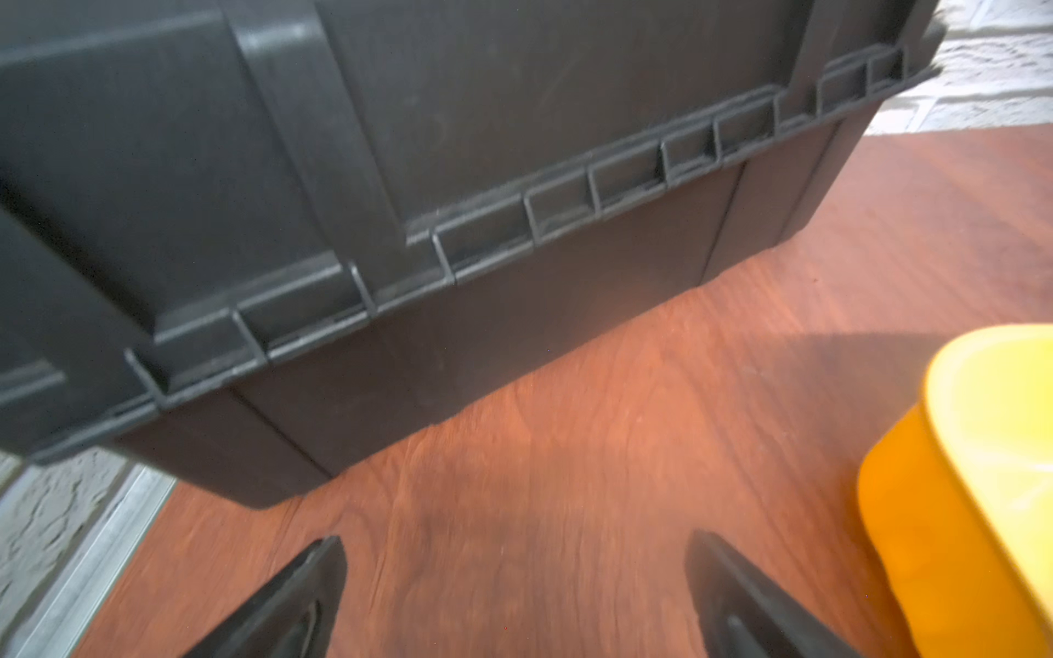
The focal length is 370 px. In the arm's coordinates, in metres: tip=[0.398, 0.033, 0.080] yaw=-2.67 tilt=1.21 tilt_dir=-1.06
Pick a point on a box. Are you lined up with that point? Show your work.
Box: at (939, 542)
Spot straight below the gripper: (539, 598)
Offset right in the image ~ 0.119 m
Offset up in the image ~ 0.002 m
Image right, in the arm's axes = (cos(yaw), sin(yaw)) = (cos(-2.67), sin(-2.67)) = (-0.891, -0.454)
Image up, in the arm's axes = (-sin(yaw), cos(yaw)) = (0.454, -0.891)
Move = offset right * image right + offset up * image up = 0.119 * (-0.891, -0.454) + 0.002 * (0.454, -0.891) = (-0.105, -0.056) m
Target = tip + move = (0.398, 0.033) + (-0.105, -0.056) = (0.293, -0.023) m
Distance to move = sqrt((-0.105)**2 + (-0.056)**2) = 0.119 m
Lined up (within 0.02 m)? 0.119 >= 0.02, so no
